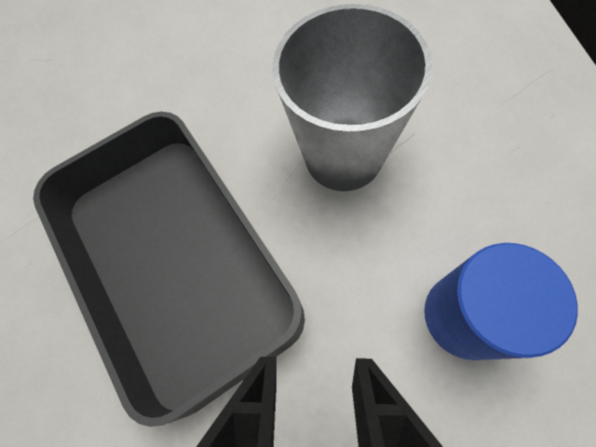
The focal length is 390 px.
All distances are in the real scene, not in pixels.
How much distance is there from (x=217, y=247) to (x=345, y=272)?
80 mm

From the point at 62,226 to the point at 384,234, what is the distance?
194 millimetres

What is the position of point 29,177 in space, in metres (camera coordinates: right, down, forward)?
(-0.187, -0.032, 0.273)

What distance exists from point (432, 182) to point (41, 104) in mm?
289

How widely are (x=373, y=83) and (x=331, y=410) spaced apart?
18.4cm

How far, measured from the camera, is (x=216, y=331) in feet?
0.737

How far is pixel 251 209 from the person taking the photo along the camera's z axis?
0.828 ft

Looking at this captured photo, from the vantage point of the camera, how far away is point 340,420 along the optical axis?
0.207 metres

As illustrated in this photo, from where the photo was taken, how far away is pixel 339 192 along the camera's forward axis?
0.828ft

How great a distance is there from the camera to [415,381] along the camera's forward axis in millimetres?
211

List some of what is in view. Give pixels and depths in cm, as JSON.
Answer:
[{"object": "cup", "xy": [350, 88], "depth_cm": 23.7}, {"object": "cylinder", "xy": [502, 305], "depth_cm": 16.1}, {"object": "tray", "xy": [165, 269], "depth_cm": 23.9}]

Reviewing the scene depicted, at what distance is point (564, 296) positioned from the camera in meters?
0.161

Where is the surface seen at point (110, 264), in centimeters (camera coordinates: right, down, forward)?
(-11.6, 2.6, 24.3)

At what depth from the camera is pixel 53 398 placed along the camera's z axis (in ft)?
0.725

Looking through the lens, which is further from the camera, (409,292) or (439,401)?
(409,292)

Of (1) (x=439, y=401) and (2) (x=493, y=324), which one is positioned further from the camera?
(1) (x=439, y=401)

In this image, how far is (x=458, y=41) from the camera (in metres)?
0.287

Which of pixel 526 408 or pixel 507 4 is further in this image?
pixel 507 4
